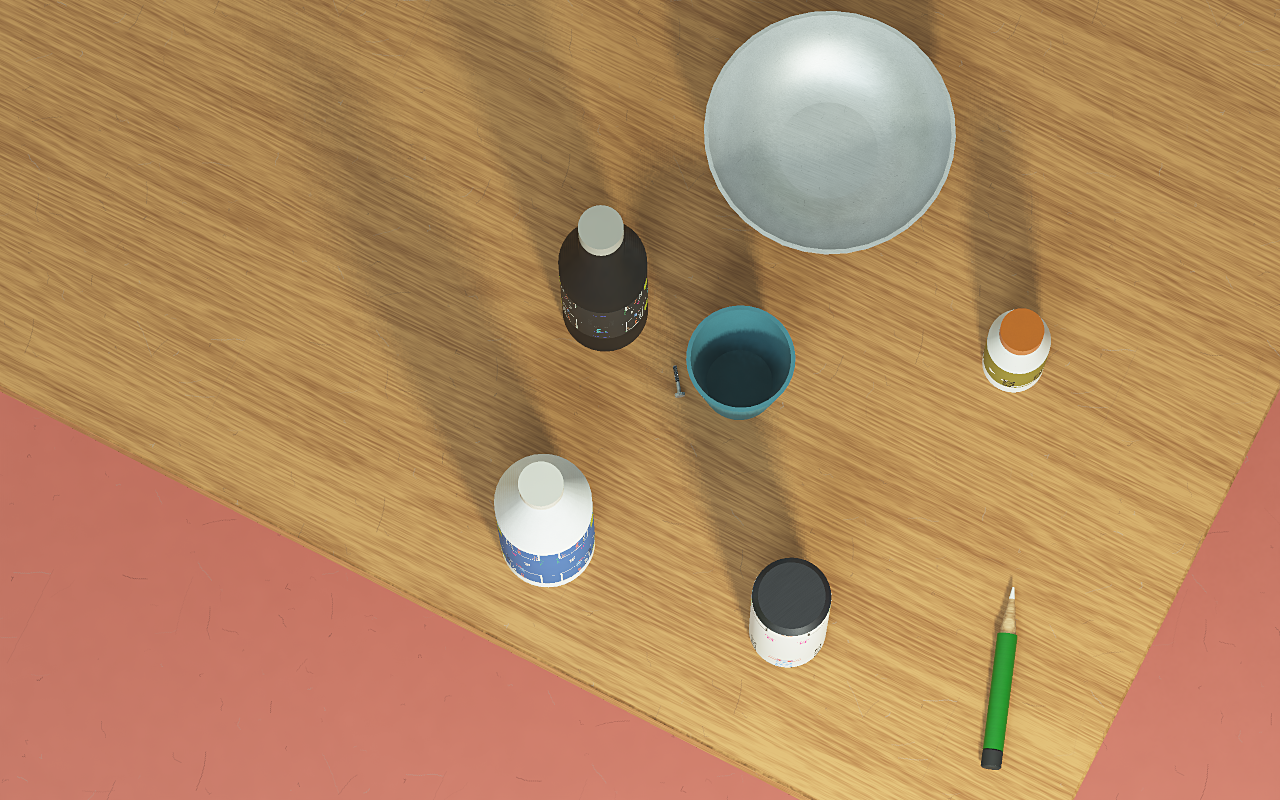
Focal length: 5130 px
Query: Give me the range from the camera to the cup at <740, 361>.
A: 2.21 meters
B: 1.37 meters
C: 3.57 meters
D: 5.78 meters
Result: C
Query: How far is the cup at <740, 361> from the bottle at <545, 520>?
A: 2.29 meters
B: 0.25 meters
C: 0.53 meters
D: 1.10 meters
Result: B
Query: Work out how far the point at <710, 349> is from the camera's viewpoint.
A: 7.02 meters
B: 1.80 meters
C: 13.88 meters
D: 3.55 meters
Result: D
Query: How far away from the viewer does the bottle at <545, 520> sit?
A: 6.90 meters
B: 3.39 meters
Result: B
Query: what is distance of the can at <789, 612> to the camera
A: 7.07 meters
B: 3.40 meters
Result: B
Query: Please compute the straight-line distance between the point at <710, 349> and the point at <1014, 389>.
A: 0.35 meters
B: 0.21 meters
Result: B
